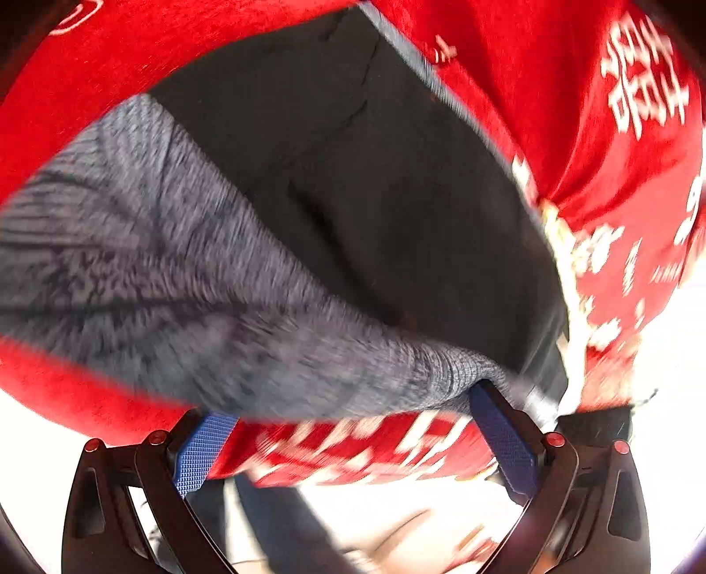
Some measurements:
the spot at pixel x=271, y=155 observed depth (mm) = 118
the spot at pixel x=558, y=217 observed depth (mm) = 436
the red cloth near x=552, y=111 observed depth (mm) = 245
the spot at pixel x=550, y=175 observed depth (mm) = 348
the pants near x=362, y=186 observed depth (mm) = 157
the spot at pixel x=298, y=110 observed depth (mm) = 123
